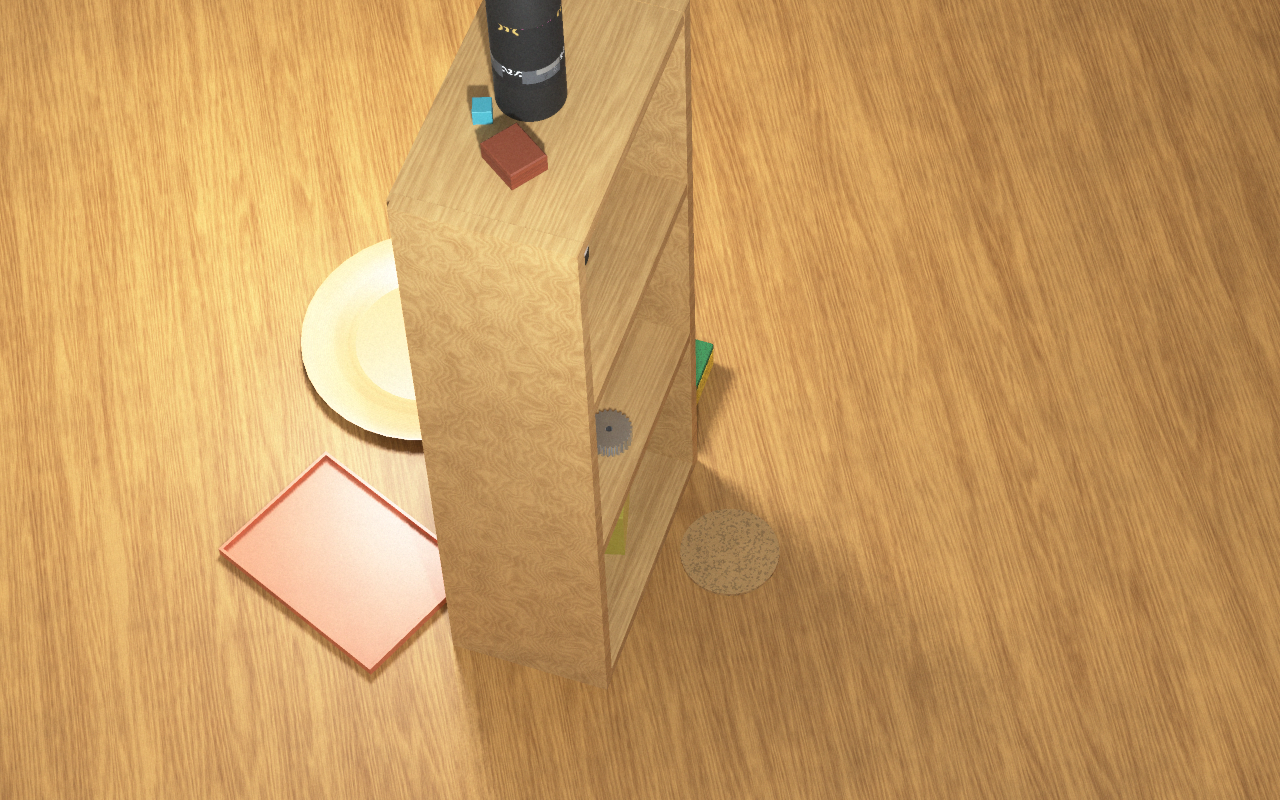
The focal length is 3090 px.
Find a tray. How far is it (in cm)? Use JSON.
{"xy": [343, 561], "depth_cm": 312.6}
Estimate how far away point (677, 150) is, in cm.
274.3
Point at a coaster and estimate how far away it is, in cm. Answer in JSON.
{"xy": [729, 552], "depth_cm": 312.0}
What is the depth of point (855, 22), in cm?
351.0
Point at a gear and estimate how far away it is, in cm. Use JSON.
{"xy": [613, 433], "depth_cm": 289.2}
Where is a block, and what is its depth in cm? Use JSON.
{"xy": [482, 110], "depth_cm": 251.1}
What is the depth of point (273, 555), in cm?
313.2
